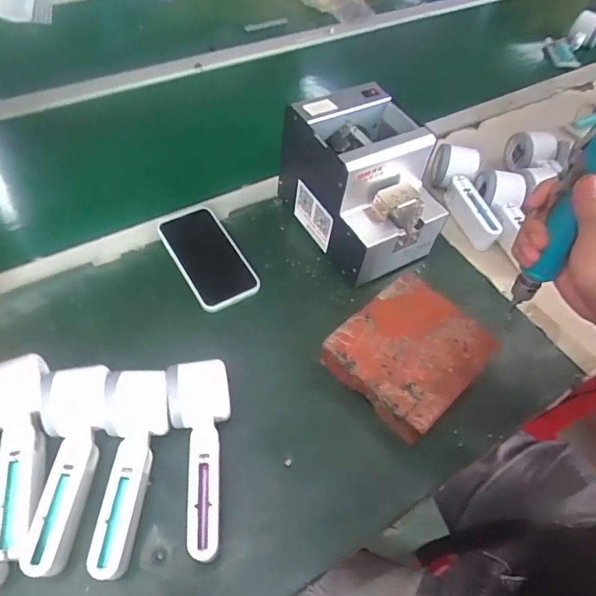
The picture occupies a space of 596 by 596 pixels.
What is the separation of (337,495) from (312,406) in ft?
0.291

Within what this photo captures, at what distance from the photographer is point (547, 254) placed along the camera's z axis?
1.411 feet

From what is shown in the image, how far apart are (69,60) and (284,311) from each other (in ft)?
2.510

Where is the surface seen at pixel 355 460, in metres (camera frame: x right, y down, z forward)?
(0.056, 0.158, 0.463)

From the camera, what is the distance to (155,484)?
1.399 feet

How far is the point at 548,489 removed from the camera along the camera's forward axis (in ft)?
1.958

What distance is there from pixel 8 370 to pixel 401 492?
0.378 meters

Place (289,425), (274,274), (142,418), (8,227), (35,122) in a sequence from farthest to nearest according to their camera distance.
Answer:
1. (8,227)
2. (35,122)
3. (274,274)
4. (289,425)
5. (142,418)

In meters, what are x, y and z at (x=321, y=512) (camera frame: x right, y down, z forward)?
(0.021, 0.195, 0.432)

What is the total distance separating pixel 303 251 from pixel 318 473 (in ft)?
0.898

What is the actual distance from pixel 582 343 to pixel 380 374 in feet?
0.884

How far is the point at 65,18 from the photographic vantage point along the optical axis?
89.4 centimetres

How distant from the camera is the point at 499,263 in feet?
2.040

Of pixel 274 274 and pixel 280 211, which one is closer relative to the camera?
pixel 274 274

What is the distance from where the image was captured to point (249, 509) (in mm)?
426

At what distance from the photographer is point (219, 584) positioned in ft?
1.281

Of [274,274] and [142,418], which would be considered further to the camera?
[274,274]

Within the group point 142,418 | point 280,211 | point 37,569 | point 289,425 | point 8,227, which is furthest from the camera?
point 8,227

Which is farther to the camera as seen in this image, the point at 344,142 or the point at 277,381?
the point at 344,142

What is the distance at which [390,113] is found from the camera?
57.9cm

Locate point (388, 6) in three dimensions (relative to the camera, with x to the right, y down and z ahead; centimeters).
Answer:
(22.3, -72.0, 115.7)

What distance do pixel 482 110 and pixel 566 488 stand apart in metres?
0.620

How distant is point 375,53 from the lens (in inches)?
41.86
